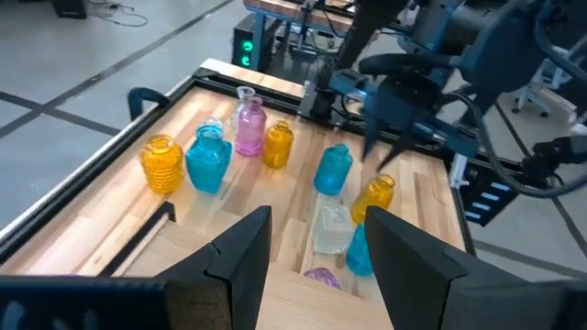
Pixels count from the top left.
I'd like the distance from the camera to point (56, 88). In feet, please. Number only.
6.9
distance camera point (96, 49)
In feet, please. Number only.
8.5
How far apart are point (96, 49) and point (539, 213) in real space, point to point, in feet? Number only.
12.6
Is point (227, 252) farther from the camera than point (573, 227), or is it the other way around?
point (573, 227)
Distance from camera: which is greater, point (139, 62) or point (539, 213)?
point (139, 62)
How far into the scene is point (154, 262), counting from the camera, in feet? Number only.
1.0
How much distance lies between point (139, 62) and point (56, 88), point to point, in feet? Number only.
2.3
